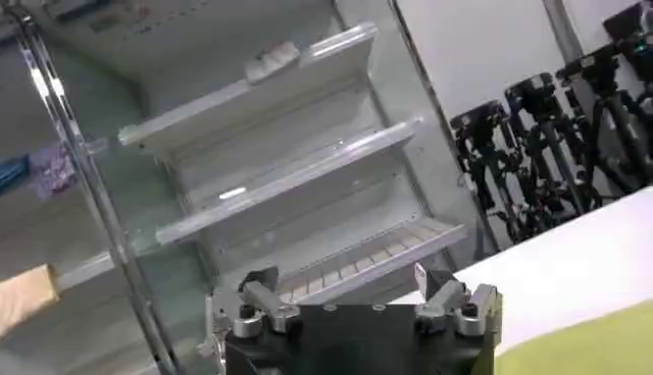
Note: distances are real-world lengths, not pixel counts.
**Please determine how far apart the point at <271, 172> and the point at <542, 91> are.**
109 centimeters

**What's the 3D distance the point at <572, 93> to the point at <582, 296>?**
140 centimeters

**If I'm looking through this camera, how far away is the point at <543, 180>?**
122 centimeters

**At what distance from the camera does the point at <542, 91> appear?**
123 centimeters

